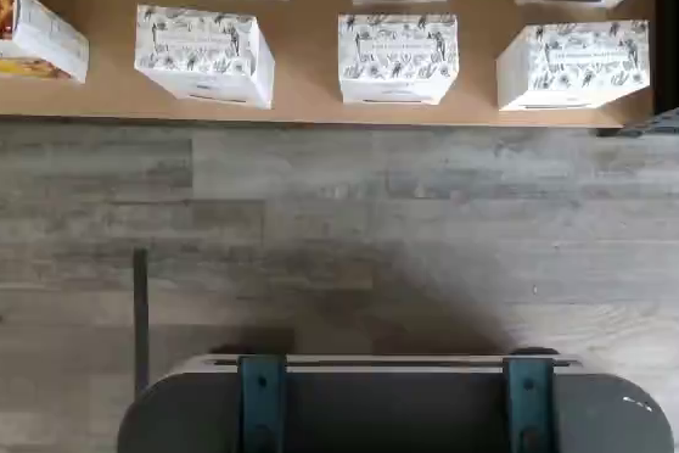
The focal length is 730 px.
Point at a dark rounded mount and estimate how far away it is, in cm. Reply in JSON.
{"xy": [394, 426], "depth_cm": 68.9}
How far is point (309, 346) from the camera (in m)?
1.003
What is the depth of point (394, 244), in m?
0.994
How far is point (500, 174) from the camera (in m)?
0.987
